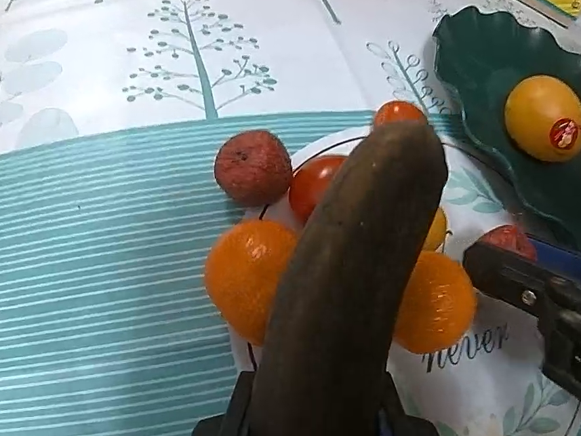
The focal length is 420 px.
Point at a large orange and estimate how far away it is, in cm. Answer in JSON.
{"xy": [248, 259], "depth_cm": 13.6}
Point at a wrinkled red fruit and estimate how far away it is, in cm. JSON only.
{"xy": [251, 167], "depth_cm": 15.9}
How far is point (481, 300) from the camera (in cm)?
19.1
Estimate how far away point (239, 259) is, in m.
0.14
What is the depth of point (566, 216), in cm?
21.5
